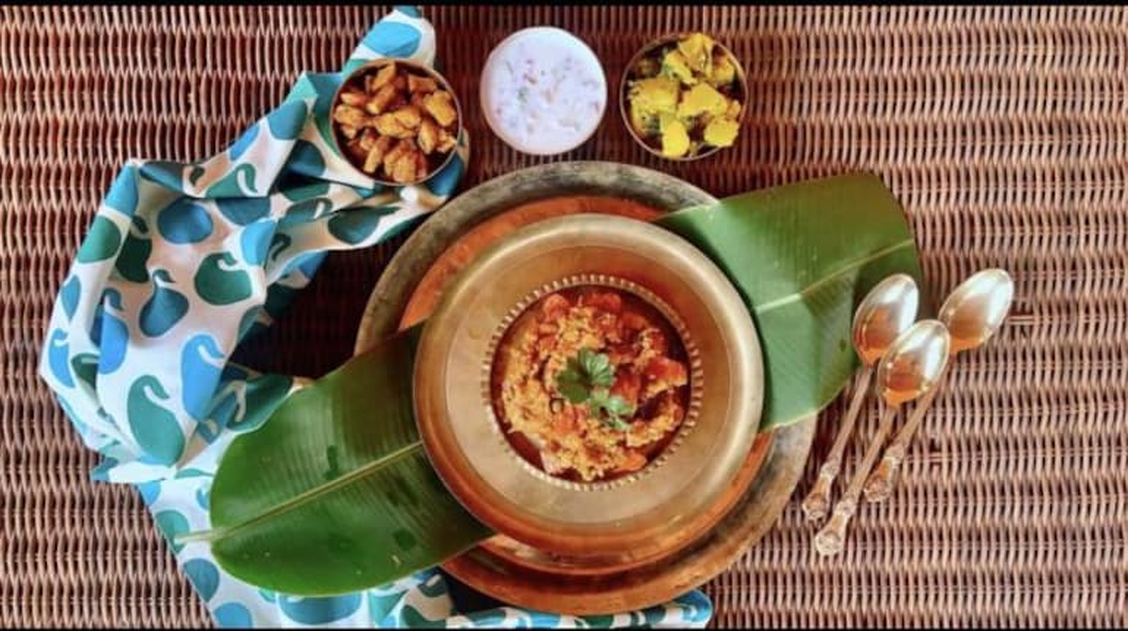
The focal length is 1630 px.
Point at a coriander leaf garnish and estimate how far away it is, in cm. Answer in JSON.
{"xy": [594, 388], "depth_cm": 92.2}
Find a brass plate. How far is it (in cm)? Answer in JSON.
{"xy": [418, 303], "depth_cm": 97.3}
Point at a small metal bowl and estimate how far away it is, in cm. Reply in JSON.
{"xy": [372, 69], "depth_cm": 95.8}
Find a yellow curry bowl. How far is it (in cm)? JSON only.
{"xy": [686, 85], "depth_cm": 96.5}
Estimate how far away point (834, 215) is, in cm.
96.5
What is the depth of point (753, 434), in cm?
96.3
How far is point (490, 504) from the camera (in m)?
0.970
